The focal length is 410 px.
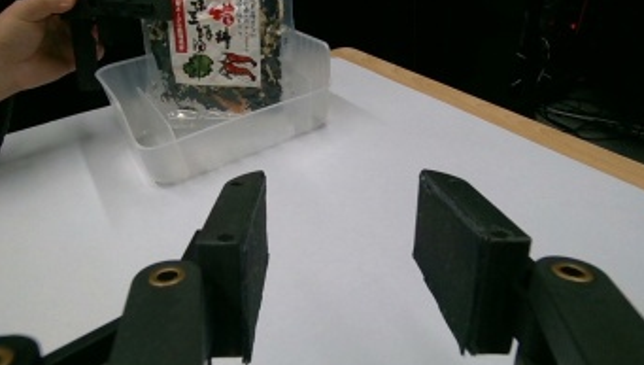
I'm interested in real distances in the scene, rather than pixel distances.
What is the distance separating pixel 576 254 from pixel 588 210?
0.187 ft

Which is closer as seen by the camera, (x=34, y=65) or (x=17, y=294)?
(x=17, y=294)

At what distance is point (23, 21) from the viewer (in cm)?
39.8

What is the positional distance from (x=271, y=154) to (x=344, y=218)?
13.1 cm

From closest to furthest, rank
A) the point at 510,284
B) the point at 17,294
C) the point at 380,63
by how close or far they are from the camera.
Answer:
1. the point at 510,284
2. the point at 17,294
3. the point at 380,63

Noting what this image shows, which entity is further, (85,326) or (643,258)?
(643,258)

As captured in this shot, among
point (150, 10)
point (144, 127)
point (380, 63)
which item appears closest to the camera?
point (150, 10)

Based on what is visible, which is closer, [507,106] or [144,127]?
[144,127]

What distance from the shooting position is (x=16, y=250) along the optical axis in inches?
13.68

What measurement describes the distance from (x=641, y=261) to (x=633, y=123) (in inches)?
63.41

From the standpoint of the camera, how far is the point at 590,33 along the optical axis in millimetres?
1760

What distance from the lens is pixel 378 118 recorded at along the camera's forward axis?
499 millimetres

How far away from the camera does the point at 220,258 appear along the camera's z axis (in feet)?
0.237

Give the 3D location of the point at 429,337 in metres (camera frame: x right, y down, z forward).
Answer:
(0.068, 0.098, 0.265)

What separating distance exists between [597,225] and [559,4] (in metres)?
1.682

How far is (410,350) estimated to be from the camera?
0.847ft

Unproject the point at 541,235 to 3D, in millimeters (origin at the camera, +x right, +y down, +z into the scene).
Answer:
(174, 42, 332)

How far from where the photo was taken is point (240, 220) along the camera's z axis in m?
0.080

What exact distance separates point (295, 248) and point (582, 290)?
277 mm

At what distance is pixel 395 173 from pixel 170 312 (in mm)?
363

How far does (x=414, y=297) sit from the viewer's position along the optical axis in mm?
290

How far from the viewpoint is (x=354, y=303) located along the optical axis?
0.943 feet

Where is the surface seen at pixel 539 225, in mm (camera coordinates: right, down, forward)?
(177, 35, 341)
